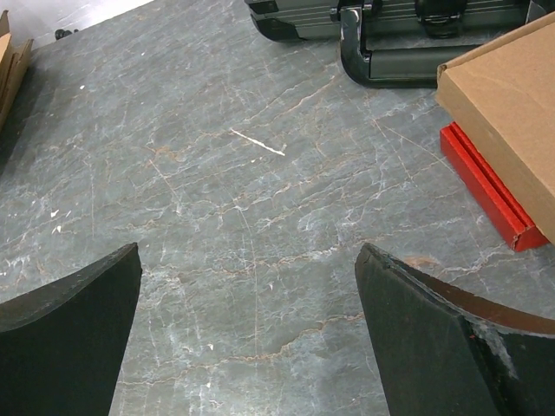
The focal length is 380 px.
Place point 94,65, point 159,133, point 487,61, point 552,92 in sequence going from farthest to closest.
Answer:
1. point 94,65
2. point 159,133
3. point 487,61
4. point 552,92

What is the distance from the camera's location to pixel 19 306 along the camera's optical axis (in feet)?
0.266

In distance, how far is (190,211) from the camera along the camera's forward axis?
314mm

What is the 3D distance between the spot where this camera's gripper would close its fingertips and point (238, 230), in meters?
0.140

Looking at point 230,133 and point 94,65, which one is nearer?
point 230,133

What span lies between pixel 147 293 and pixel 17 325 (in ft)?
0.758

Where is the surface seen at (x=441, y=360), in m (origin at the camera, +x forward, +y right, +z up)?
(0.085, 0.036, -0.034)

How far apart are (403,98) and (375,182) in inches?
3.03

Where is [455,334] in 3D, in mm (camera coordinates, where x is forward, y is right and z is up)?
(79, 36, -26)

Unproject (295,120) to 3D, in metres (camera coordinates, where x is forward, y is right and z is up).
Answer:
(0.324, 0.015, 0.076)

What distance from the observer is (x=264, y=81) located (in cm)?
36.1

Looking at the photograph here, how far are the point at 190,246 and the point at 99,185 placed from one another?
14.8 cm

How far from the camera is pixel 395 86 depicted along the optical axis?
0.300 m

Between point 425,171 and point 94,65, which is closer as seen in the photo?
point 425,171

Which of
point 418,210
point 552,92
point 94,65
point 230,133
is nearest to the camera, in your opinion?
point 552,92

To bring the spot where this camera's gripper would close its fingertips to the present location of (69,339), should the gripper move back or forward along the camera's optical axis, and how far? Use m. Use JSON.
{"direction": "back", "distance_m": 0.062}

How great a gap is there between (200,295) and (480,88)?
221mm

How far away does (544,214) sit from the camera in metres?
0.188

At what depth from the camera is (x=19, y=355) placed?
0.221 ft

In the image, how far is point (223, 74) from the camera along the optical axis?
1.278ft

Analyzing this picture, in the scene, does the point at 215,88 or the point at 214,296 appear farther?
the point at 215,88

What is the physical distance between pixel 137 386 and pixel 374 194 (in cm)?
21.2

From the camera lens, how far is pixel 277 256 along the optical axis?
10.49 inches

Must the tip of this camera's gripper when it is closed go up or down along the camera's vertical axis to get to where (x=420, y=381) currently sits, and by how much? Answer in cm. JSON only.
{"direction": "down", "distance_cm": 2.6}

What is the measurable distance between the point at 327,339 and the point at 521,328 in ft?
0.558

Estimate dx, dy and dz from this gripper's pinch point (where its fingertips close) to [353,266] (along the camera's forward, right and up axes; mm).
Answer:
(96, 61, -20)

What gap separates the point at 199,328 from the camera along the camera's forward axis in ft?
0.850
